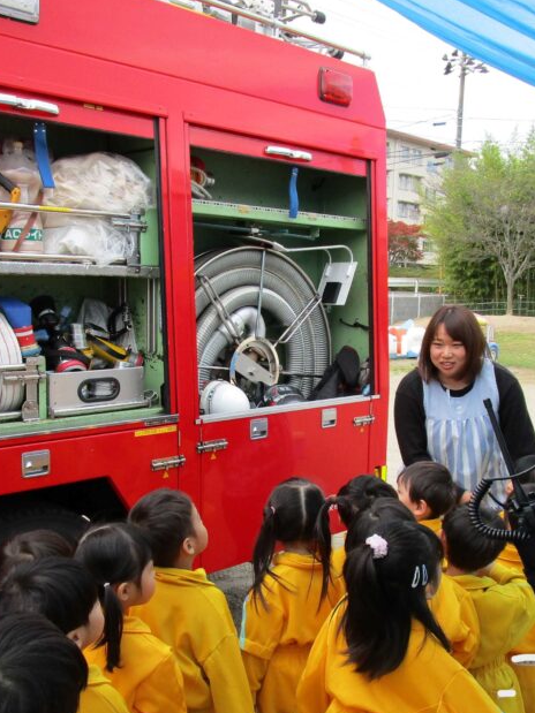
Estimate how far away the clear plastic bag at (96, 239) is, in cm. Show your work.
Opposite edges: (44, 232), (138, 247)
Physical size ≈ 39.0 cm
Size in pixels = √((138 − 44)² + (247 − 232)²) = 95 px
Focal length ≈ 790 px
Depth = focal length × physical size ÷ size in pixels = 790 × 39.0 ÷ 95 = 324.3 cm
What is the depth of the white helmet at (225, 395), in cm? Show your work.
Opposite edges: (200, 401), (250, 401)
Physical size ≈ 24.1 cm
Size in pixels = 250 − 200 = 50 px
Depth = focal length × physical size ÷ size in pixels = 790 × 24.1 ÷ 50 = 380.8 cm
